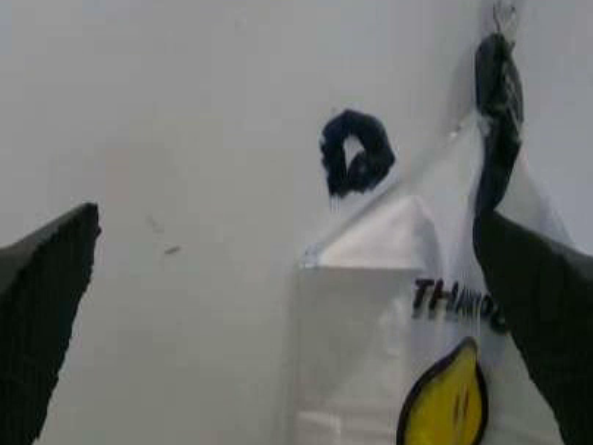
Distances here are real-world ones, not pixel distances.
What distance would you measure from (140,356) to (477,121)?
29.2 centimetres

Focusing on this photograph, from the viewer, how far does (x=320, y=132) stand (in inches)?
14.70

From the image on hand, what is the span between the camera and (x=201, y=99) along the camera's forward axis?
0.341 metres

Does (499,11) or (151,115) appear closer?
(151,115)

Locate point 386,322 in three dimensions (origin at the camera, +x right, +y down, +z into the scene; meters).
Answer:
(0.067, 0.056, 0.363)

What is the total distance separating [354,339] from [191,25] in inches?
8.34

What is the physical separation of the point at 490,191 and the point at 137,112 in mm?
275

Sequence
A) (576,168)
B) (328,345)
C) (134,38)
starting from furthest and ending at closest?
(576,168), (328,345), (134,38)

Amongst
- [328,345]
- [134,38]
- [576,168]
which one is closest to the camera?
[134,38]

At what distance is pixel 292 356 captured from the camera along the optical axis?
0.388 m

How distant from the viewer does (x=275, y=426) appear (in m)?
0.390

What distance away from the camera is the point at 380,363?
361mm

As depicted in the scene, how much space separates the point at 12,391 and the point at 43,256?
0.82 inches

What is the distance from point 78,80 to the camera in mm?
314

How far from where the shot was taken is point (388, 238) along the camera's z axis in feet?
1.214

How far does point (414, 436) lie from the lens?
0.343m

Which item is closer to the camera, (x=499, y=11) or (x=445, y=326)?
(x=445, y=326)

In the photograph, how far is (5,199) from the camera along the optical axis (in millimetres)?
308

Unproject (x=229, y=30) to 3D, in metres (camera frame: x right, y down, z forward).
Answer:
(-0.048, -0.104, 0.342)

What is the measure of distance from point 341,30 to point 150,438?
27.8 centimetres

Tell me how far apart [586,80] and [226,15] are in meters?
0.316

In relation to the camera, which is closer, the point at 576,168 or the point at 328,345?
the point at 328,345

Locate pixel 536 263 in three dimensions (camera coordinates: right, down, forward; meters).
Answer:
(0.050, 0.006, 0.104)
